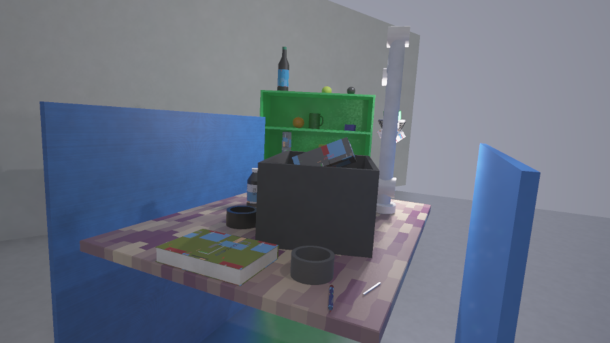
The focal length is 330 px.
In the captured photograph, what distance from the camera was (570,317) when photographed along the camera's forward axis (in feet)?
6.05

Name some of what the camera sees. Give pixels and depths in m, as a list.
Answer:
- box (328,155): 1.021 m
- pen (331,298): 0.613 m

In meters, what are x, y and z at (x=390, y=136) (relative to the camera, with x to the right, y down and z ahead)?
(0.322, -0.132, 1.259)

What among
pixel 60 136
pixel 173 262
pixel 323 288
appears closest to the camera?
pixel 323 288

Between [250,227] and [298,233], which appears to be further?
[250,227]

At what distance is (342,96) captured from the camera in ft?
7.11

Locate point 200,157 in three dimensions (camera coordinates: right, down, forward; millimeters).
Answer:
(-424, -57, 1355)

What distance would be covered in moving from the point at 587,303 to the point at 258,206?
227.5cm

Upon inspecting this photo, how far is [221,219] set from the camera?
108.5 cm

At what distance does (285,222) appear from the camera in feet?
2.78

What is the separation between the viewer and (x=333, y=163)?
3.355 ft

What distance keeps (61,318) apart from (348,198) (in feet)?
2.82

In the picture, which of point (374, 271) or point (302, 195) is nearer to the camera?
point (374, 271)

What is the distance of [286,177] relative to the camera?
2.730 feet

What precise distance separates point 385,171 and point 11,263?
7.916 ft

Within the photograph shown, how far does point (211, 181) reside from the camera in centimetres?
143.1

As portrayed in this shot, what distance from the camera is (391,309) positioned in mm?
631

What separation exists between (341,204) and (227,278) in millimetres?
318
